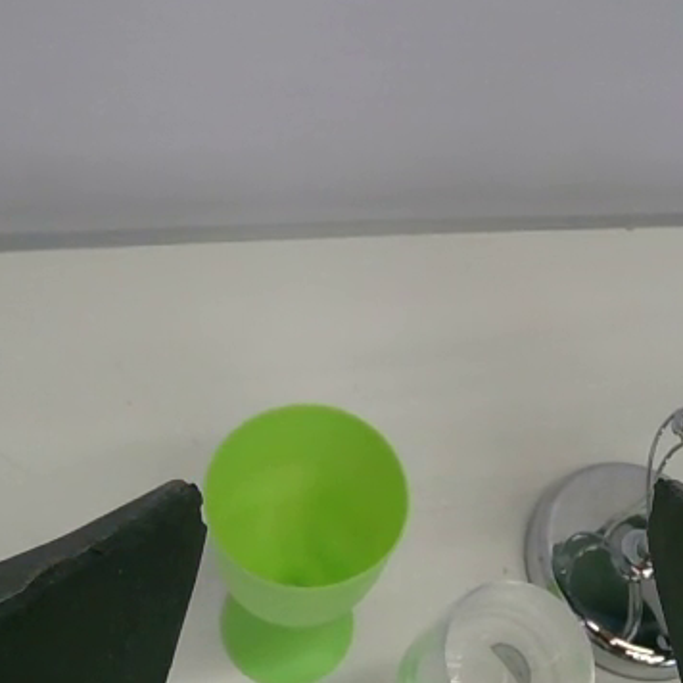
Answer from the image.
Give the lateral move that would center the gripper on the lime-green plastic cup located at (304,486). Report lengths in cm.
6.1 to the left
